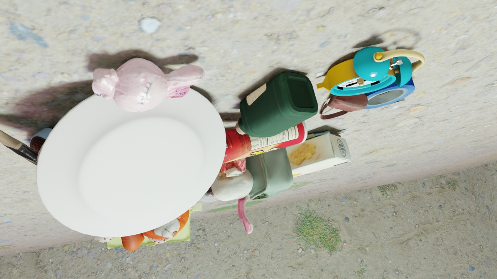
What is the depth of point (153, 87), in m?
0.350
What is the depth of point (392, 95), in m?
0.579
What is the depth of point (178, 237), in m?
0.738
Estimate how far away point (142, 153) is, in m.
0.453
